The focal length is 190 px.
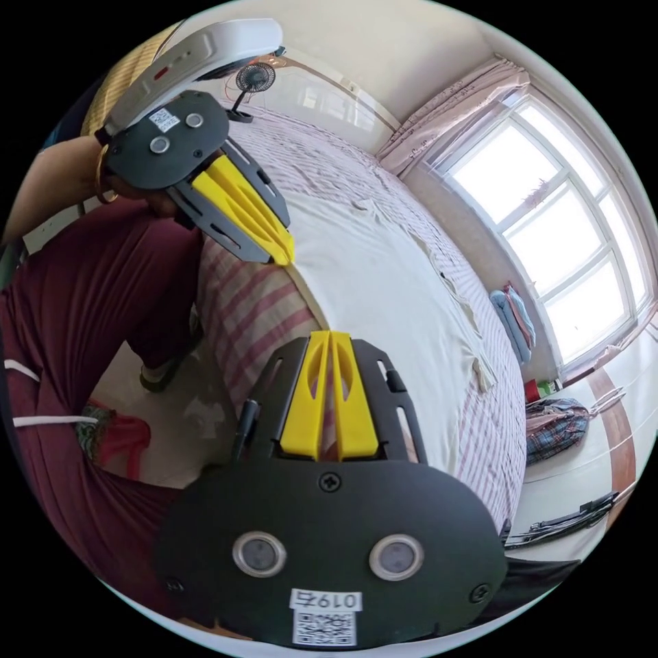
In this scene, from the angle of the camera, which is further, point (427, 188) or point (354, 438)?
point (427, 188)

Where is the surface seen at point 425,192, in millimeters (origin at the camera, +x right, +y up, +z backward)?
(1140, 1709, -1785)

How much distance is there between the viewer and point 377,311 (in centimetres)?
28.7

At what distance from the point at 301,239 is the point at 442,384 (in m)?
0.343

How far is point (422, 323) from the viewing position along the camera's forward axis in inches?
14.24

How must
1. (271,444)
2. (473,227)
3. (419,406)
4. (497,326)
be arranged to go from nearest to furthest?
(271,444) → (419,406) → (497,326) → (473,227)

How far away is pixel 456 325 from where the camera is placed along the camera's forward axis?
475mm

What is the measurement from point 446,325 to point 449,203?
2210 mm

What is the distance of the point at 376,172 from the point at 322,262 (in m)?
1.148

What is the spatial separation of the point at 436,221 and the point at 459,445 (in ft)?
5.069

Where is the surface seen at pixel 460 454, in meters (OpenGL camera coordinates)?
(0.239, -0.222, -0.266)

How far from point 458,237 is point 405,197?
4.290 ft

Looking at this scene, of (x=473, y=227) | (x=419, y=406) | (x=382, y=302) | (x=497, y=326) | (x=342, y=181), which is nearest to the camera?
(x=419, y=406)

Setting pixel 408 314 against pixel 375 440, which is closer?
pixel 375 440

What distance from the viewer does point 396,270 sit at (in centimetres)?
39.3

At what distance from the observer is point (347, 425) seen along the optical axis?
0.217 feet

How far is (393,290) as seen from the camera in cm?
34.5

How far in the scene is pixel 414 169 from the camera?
1.724 metres

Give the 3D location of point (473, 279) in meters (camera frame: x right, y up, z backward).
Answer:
(0.898, 0.341, -0.991)

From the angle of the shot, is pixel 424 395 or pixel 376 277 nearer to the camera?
pixel 424 395

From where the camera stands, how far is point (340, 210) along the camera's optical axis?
0.379m

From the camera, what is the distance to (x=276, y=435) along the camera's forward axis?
62mm

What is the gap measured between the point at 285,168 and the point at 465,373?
2.145 ft
